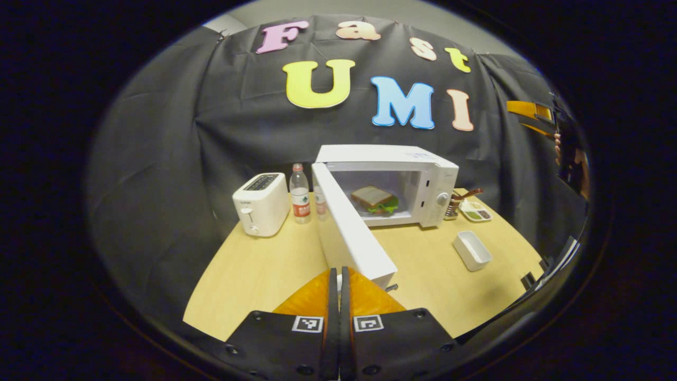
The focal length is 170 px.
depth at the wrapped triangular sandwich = Wrapped triangular sandwich not visible
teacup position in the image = No teacup visible
the white microwave distance to camera = 486 mm
pixel of the white toaster = [262, 203]
point [424, 234] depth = 531 mm
sandwich in view = Yes
